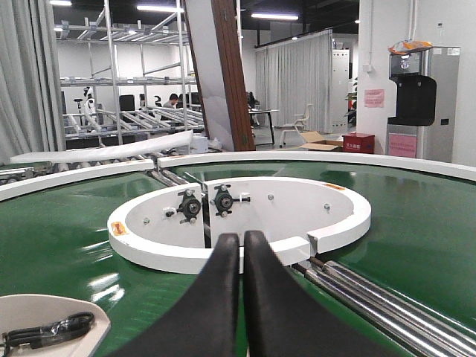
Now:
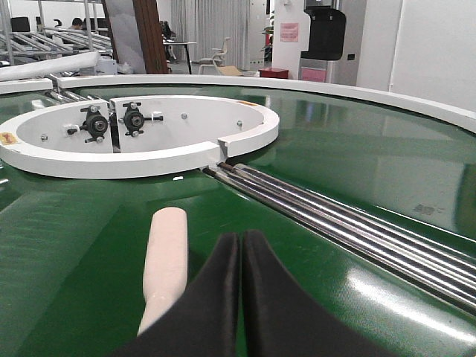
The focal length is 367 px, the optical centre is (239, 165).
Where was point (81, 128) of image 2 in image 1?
[177, 210]
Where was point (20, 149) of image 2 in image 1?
[128, 241]
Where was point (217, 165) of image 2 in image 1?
[307, 260]
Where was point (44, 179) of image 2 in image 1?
[147, 271]
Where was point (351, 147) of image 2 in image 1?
[455, 243]
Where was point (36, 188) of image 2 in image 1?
[140, 281]
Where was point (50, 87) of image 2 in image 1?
[152, 167]
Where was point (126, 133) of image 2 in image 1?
[216, 213]
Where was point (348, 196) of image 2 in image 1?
[457, 312]
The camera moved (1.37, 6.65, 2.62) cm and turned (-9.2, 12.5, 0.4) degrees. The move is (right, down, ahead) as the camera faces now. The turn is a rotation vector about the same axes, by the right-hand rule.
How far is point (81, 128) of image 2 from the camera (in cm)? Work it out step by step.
Match in image 1: (177, 210)
Lens distortion: small
Corrected for the turn = (177, 210) rotated by (9.2, -12.5, -0.4) degrees = (91, 152)
Disparity in y = 152 - 128 = 24 px
Pixels from centre = 152 - 165 = -13 px
Depth = (focal length × move down - pixels from centre × move ahead) / disparity = (367 × 6.65 - (-13) × 2.62) / 24 = (2440.55 - (-34.06)) / 24 = 2474.61 / 24 = 103.1 cm
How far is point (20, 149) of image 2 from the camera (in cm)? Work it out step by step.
Match in image 1: (128, 241)
Lens distortion: small
Corrected for the turn = (128, 241) rotated by (9.2, -12.5, -0.4) degrees = (37, 186)
Disparity in y = 186 - 149 = 37 px
Pixels from centre = 186 - 165 = 21 px
Depth = (focal length × move down - pixels from centre × move ahead) / disparity = (367 × 6.65 - 21 × 2.62) / 37 = (2440.55 - 55.02) / 37 = 2385.53 / 37 = 64.5 cm
